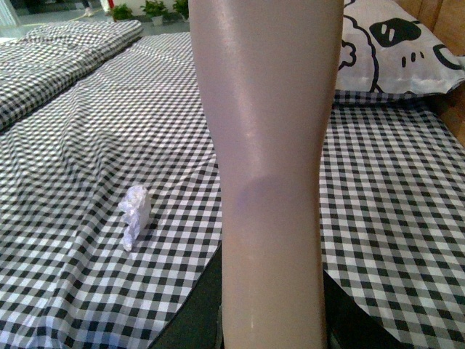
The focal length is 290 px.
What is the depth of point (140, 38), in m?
1.53
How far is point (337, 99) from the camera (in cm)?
64.4
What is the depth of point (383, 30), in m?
0.58
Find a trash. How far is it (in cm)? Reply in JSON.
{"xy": [134, 205], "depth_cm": 41.2}
